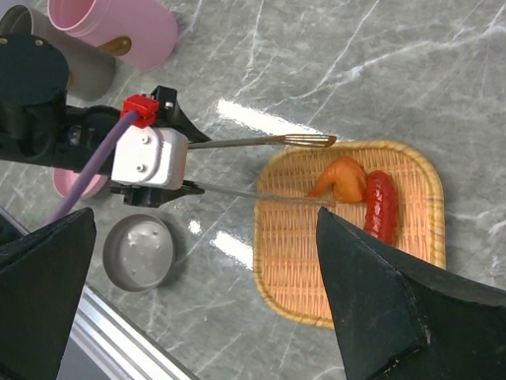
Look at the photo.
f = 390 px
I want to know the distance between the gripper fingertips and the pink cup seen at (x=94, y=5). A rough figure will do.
0.42 meters
